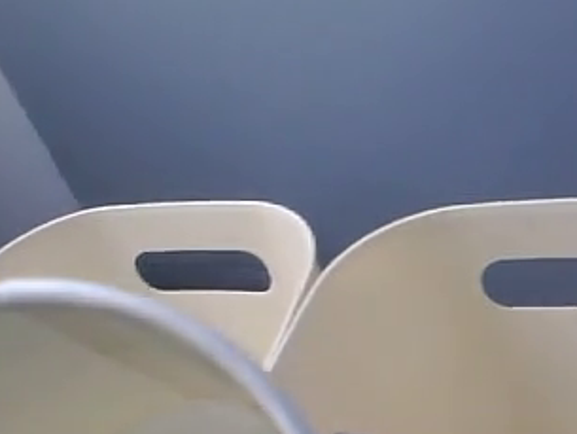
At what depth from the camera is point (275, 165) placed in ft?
2.88

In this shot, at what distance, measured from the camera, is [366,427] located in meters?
0.36

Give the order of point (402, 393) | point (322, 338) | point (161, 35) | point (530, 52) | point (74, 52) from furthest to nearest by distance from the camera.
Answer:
point (74, 52) > point (161, 35) > point (530, 52) > point (402, 393) > point (322, 338)

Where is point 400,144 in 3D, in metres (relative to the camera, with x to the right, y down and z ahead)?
(0.095, -0.061, 0.791)

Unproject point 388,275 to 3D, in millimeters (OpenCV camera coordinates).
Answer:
(40, 23, 365)

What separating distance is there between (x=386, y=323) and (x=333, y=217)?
518mm

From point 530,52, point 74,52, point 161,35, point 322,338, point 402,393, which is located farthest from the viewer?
point 74,52

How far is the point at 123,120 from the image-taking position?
0.94 meters

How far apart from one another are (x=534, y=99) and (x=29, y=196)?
66.4 cm

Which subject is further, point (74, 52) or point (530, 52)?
point (74, 52)

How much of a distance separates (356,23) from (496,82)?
11.8cm

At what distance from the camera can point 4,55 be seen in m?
0.97

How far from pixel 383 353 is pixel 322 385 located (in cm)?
4.0

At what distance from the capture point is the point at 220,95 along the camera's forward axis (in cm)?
85.3

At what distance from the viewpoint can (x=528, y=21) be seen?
26.21 inches

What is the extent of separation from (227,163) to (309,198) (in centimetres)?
8.8

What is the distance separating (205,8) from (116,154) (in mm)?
243

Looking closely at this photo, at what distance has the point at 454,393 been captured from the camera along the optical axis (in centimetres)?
40.0

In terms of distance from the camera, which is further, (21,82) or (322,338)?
(21,82)

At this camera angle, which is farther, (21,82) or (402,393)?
(21,82)

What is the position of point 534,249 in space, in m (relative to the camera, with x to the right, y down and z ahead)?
(0.095, 0.012, 0.355)

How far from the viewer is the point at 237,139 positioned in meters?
0.88

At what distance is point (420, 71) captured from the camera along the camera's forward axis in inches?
28.90
